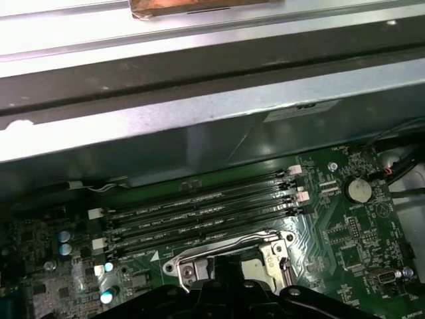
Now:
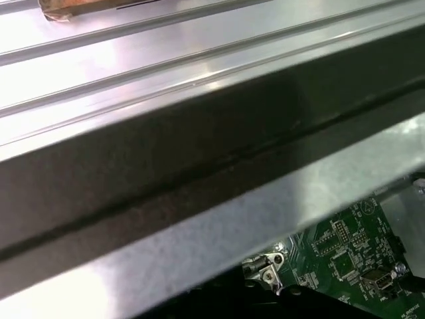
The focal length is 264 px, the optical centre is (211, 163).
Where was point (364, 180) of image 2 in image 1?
[315, 94]
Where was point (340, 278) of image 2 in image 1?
[346, 268]
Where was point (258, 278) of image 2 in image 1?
[270, 248]
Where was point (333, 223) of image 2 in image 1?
[346, 218]
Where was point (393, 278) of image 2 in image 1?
[397, 276]
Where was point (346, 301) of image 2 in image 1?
[348, 290]
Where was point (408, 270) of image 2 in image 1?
[415, 276]
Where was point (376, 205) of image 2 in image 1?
[392, 210]
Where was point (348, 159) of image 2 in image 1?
[308, 82]
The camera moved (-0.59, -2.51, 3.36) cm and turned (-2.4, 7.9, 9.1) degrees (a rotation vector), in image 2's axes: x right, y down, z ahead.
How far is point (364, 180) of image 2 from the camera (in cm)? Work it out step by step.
Match in image 1: (315, 94)
Lens distortion: small
Corrected for the turn = (315, 94) rotated by (2.4, -7.9, -9.1) degrees = (264, 73)
Disparity in y = 73 − 180 = -107 px
Pixels from centre = 73 − 163 = -90 px
Depth = (focal length × move down − pixels from centre × move ahead) ÷ disparity = (264 × (-2.51) − (-90) × 3.36) ÷ (-107) = (-662.64 − (-302.4)) ÷ (-107) = -360.24 ÷ (-107) = 3.4 cm
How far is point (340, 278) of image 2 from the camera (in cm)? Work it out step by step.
Match in image 1: (346, 268)
Lens distortion: small
Corrected for the turn = (346, 268) rotated by (2.4, -7.9, -9.1) degrees = (314, 231)
Disparity in y = 231 − 278 = -47 px
Pixels from centre = 231 − 163 = 68 px
Depth = (focal length × move down − pixels from centre × move ahead) ÷ disparity = (264 × (-2.51) − 68 × 3.36) ÷ (-47) = (-662.64 − 228.48) ÷ (-47) = -891.12 ÷ (-47) = 19.0 cm
